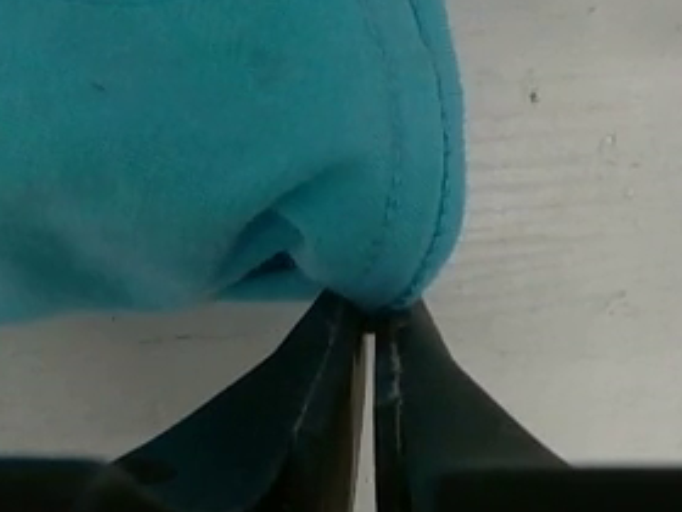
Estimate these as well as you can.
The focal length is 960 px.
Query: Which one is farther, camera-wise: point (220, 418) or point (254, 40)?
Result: point (254, 40)
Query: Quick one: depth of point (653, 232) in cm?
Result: 16.6
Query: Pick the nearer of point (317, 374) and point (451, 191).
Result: point (317, 374)
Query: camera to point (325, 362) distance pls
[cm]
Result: 10.9
